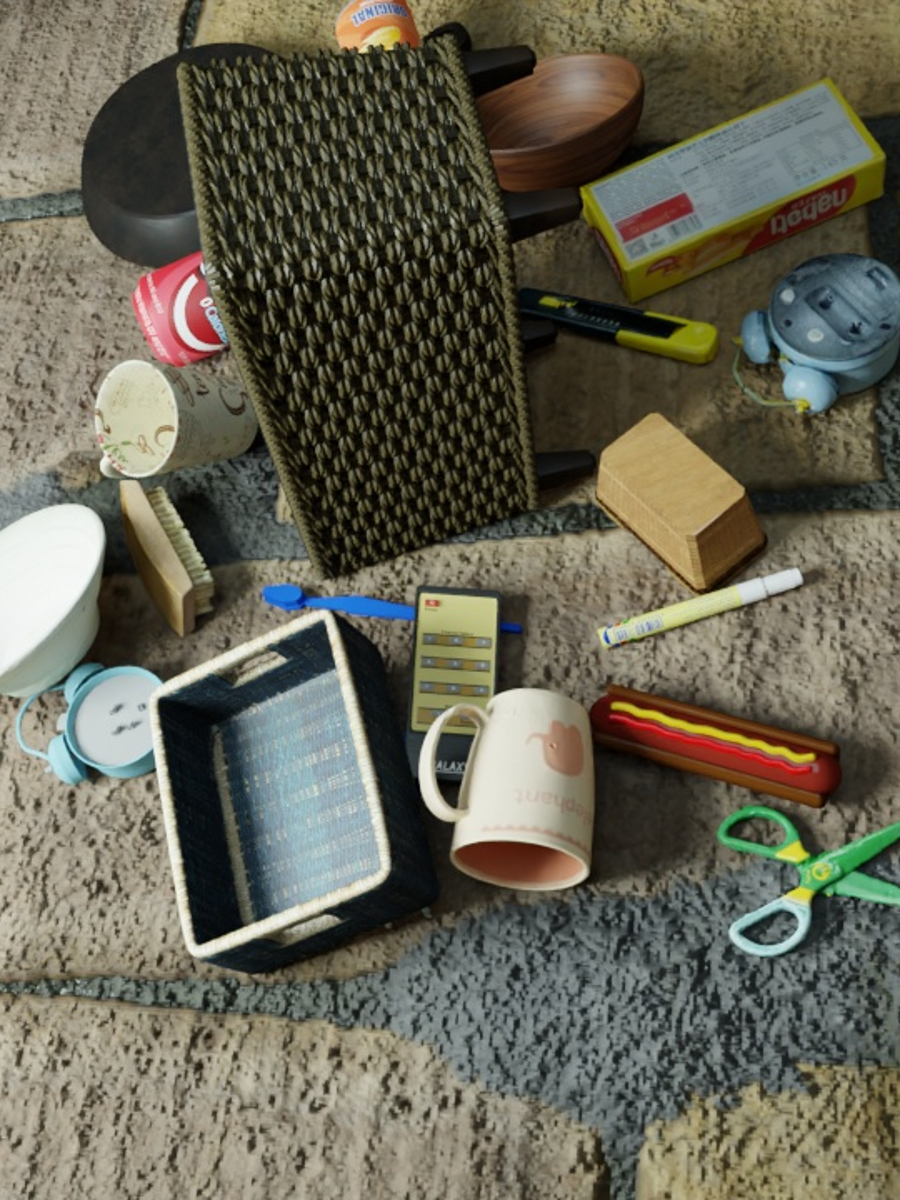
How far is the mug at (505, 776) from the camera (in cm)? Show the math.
Opposite edges: (517, 688), (517, 889)
Physical size across the view ~ 12.1 cm
Apparent size = 889 - 688 = 201 px
Focal length ~ 1530 px
Depth = focal length * physical size / apparent size = 1530 * 12.1 / 201 = 92.1 cm
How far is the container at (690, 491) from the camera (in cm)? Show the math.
Opposite edges: (612, 442), (744, 562)
Physical size across the view ~ 11.6 cm
Apparent size = sqrt((744 - 612)**2 + (562 - 442)**2) = 178 px
Depth = focal length * physical size / apparent size = 1530 * 11.6 / 178 = 99.7 cm
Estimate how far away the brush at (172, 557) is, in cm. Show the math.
Opposite edges: (121, 480), (195, 628)
Physical size across the view ~ 11.8 cm
Apparent size = sqrt((195 - 121)**2 + (628 - 480)**2) = 165 px
Depth = focal length * physical size / apparent size = 1530 * 11.8 / 165 = 109.4 cm
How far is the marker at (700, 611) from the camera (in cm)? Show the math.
Opposite edges: (598, 640), (802, 575)
Physical size across the view ~ 13.7 cm
Apparent size = sqrt((802 - 598)**2 + (640 - 575)**2) = 214 px
Depth = focal length * physical size / apparent size = 1530 * 13.7 / 214 = 97.9 cm
